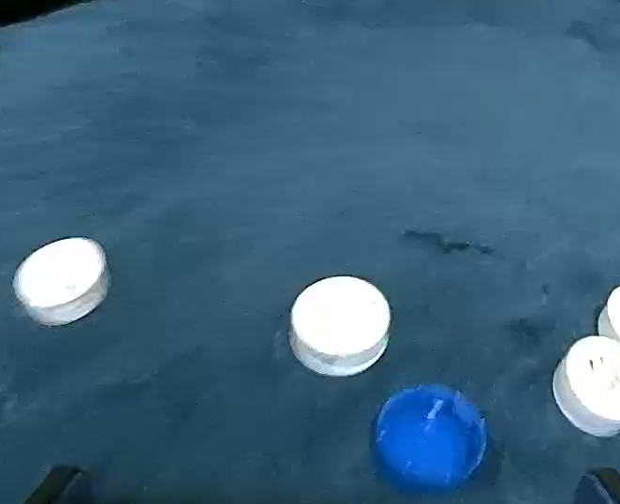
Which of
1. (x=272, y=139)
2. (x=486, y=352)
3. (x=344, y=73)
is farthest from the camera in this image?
(x=344, y=73)

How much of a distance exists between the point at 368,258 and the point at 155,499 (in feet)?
0.36

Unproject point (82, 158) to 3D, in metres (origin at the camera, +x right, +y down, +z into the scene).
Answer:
(-0.098, -0.041, 0.234)

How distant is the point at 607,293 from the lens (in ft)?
0.65

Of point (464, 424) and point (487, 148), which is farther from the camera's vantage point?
point (487, 148)

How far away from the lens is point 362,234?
0.21m

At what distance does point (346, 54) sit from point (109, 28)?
0.446 feet

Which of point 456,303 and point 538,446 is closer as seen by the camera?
point 538,446

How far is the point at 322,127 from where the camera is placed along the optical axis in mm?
247

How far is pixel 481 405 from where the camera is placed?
0.545 feet

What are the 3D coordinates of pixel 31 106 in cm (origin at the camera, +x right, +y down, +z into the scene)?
(-13.8, -7.5, 25.8)

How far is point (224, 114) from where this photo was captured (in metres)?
0.25

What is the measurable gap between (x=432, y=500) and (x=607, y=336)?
0.09 metres

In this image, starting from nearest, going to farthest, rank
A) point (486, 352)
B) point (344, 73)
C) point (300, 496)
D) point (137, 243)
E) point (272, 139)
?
1. point (300, 496)
2. point (486, 352)
3. point (137, 243)
4. point (272, 139)
5. point (344, 73)

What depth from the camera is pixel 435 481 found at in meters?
0.14

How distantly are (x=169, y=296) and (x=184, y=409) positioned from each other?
0.141ft

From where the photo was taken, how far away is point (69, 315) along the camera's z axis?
181 mm

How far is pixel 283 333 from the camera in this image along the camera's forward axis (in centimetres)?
18.1

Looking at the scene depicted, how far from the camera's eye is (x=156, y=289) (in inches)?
7.56

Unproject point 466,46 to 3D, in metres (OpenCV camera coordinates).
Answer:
(0.084, -0.114, 0.296)

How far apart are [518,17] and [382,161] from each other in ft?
0.57

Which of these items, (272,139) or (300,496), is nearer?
(300,496)

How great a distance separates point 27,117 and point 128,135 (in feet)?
0.20
